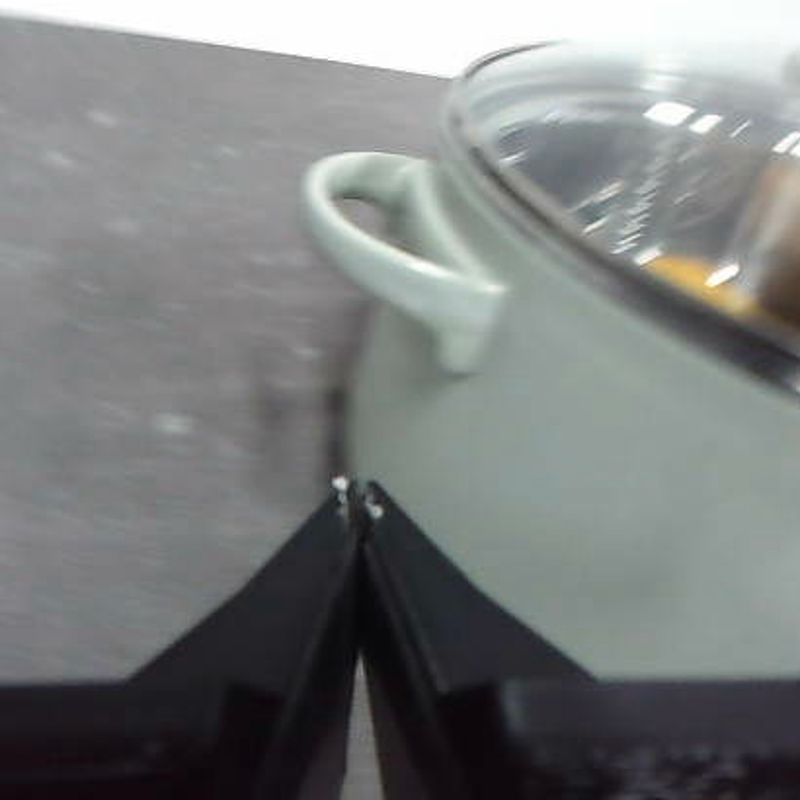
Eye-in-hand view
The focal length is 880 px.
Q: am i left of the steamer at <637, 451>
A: Yes
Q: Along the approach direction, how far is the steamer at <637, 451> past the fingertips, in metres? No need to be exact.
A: Looks like 0.05 m.
